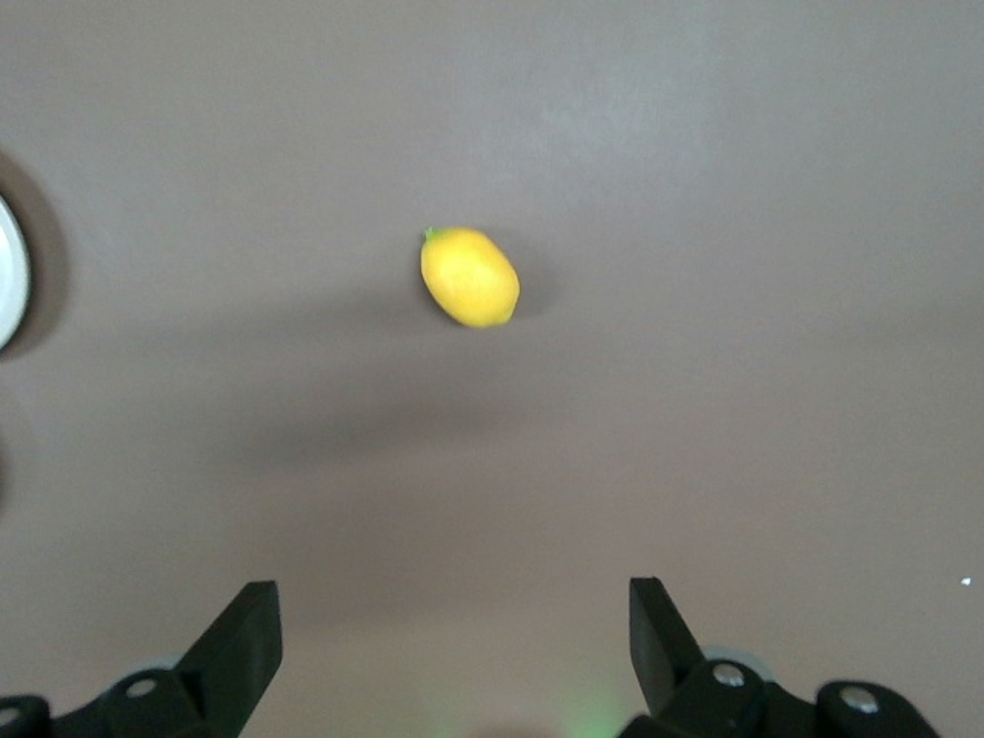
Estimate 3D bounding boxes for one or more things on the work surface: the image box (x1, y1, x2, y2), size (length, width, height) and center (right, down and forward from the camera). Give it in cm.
1. yellow lemon: [421, 228, 520, 327], [7.3, 7.2, 5.3], [-1.6, -7.6, 48.1] cm

